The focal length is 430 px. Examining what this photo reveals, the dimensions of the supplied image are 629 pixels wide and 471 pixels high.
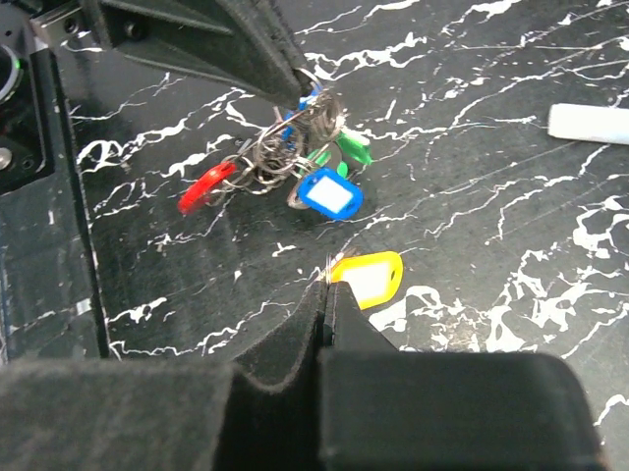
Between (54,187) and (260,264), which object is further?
(54,187)

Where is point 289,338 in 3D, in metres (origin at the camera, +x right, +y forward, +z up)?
(-0.005, 0.092, -0.022)

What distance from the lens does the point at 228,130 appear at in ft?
1.078

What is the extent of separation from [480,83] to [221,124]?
19.4cm

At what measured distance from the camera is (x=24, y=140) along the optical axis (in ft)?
1.177

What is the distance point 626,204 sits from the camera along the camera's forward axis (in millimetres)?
253

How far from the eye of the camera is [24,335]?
0.313 metres

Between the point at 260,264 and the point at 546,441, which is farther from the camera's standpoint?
the point at 260,264

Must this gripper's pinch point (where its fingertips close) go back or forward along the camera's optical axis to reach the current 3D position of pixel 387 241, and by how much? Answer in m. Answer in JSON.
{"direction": "forward", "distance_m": 0.129}

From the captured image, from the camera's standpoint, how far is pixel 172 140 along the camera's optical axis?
1.103ft

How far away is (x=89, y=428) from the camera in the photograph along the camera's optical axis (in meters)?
0.031

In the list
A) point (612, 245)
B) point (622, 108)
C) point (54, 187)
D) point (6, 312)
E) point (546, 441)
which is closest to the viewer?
point (546, 441)

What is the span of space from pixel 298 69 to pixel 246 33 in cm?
2.4

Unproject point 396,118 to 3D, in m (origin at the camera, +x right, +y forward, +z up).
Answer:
(0.059, 0.303, 0.084)

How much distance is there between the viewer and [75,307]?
0.312 metres

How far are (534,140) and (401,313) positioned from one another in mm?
149

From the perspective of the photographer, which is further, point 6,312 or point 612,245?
point 6,312

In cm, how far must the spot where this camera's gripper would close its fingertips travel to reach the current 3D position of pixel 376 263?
3.0

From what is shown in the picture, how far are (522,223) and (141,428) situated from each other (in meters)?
0.275

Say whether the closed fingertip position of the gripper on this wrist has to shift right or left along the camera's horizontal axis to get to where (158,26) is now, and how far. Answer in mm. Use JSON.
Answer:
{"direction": "left", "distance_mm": 68}

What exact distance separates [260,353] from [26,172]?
34.8 centimetres

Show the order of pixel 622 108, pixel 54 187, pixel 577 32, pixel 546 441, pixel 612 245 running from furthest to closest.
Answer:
1. pixel 54 187
2. pixel 577 32
3. pixel 622 108
4. pixel 612 245
5. pixel 546 441

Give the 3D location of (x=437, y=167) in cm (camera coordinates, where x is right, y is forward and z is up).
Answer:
(8.5, 28.6, 4.7)

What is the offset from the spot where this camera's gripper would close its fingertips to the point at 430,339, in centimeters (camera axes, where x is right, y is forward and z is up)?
(6.6, 10.5, -4.4)

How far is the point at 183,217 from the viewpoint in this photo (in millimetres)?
314

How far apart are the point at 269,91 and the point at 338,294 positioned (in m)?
0.095

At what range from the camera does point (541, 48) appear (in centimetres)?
29.7
